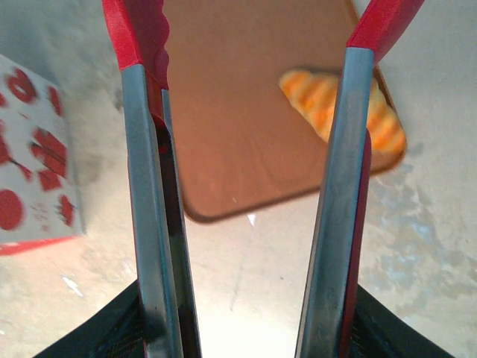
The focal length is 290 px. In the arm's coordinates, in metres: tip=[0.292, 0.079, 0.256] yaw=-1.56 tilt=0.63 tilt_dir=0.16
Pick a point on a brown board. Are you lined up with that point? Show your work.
Brown board: pixel (250, 154)
Going straight down, the gripper lands at: (267, 235)
Offset right in the picture ≈ -0.018 m
Offset up in the picture ≈ 0.095 m
Picture right, in the arm's axes = (cos(yaw), sin(yaw)) = (cos(-1.56), sin(-1.56)) = (0.011, -1.000)
Picture up, in the arm's axes = (-sin(yaw), cos(yaw)) = (1.000, 0.011)
Move = offset right · picture right + offset up · picture up = -0.018 · (0.011, -1.000) + 0.095 · (1.000, 0.011) = (0.095, 0.019) m
Target = tip + move = (0.292, 0.079) + (0.095, 0.019) = (0.387, 0.098) m
Distance to move = √(0.095² + 0.019²) = 0.097 m
Lined up (within 0.02 m)? 0.097 ≥ 0.02, so no
